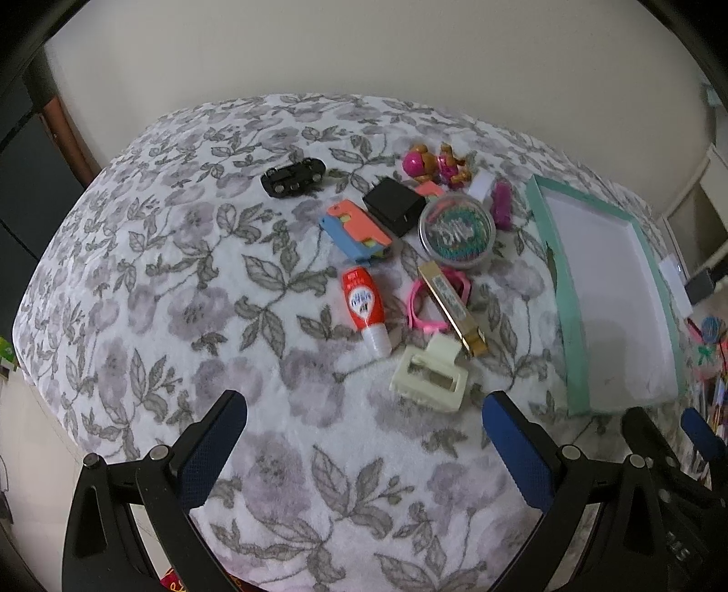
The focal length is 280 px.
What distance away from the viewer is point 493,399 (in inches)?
3.94

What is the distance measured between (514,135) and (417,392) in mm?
487

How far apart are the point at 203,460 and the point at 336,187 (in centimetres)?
30.0

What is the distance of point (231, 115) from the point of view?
0.407 metres

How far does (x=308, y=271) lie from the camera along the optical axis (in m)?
0.251

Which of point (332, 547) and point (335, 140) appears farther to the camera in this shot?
point (335, 140)

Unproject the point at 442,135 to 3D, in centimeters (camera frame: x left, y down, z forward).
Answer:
(-12.3, -27.4, 35.7)

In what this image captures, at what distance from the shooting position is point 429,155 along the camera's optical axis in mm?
279

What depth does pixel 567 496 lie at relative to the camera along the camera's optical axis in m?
0.044

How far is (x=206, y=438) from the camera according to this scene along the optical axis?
0.241ft

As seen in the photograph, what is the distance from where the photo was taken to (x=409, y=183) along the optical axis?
11.96 inches

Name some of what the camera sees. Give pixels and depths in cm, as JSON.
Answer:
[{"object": "black block", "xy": [395, 206], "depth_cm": 24.8}, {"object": "round tin", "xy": [456, 232], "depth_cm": 22.9}, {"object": "blue-orange toy", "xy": [357, 230], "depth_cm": 24.6}, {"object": "black car", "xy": [294, 178], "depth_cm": 27.9}, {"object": "red glue bottle", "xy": [364, 303], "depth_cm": 21.7}, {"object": "empty teal tray", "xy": [548, 237], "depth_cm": 25.1}]

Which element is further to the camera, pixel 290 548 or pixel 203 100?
pixel 203 100

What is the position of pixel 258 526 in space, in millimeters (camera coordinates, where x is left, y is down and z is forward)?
(81, 165, 159)

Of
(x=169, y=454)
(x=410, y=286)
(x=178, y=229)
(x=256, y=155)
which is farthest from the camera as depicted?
(x=256, y=155)

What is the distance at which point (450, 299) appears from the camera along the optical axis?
20.0 centimetres

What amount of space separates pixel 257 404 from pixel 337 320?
95 mm

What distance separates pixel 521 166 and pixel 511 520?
0.446 meters
